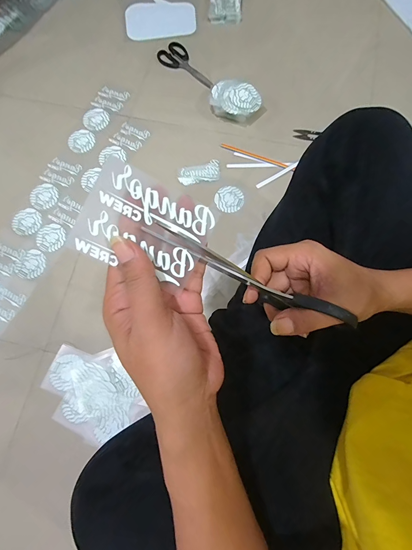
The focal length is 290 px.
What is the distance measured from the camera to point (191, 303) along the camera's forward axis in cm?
24.1

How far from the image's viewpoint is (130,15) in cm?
81.2

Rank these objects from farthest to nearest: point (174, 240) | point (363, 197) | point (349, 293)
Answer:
point (363, 197), point (349, 293), point (174, 240)

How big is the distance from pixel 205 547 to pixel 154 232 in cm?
25.3

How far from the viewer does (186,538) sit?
0.764 feet

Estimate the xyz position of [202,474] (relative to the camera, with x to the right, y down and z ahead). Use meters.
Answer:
(-0.002, 0.156, 0.223)

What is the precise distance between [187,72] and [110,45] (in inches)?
9.15

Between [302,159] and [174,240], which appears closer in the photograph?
[174,240]

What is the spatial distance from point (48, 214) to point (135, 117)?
1.085 ft

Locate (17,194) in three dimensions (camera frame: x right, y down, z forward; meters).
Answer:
(-0.591, -0.251, 0.893)

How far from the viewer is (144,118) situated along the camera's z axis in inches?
28.79

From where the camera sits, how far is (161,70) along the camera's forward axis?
77.2 centimetres

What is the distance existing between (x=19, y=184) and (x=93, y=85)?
0.38 metres

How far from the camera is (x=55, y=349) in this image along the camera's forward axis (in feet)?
1.93

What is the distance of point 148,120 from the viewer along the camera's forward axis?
28.78 inches

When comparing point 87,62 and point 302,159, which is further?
point 87,62

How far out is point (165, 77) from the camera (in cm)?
76.8

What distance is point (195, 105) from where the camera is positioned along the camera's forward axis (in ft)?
2.42

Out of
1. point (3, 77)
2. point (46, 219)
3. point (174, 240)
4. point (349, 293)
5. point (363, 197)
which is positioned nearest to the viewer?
point (174, 240)

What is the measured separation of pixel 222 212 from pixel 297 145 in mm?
262

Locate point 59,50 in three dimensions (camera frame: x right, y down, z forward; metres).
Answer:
(-0.394, -0.604, 0.770)

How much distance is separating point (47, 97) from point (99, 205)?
786mm

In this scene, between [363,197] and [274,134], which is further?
[274,134]
